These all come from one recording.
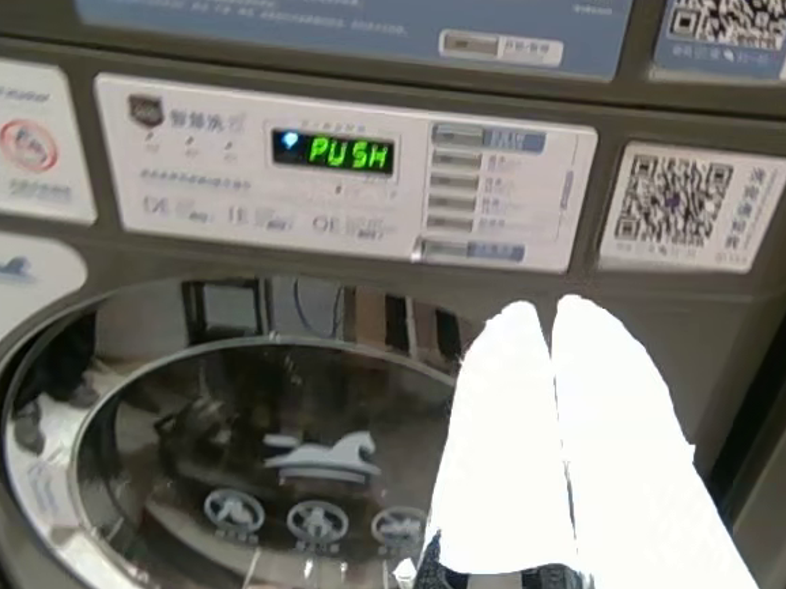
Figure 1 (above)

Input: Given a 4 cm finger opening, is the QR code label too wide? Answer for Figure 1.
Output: yes
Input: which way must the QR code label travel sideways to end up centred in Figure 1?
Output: left
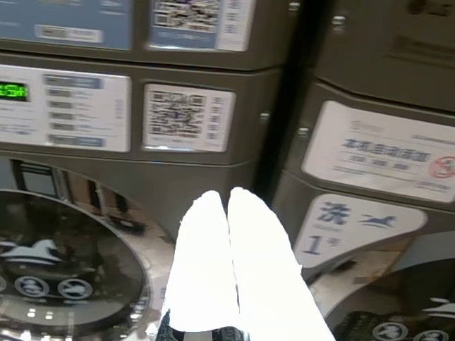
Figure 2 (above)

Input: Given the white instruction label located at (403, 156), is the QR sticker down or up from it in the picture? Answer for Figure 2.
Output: up
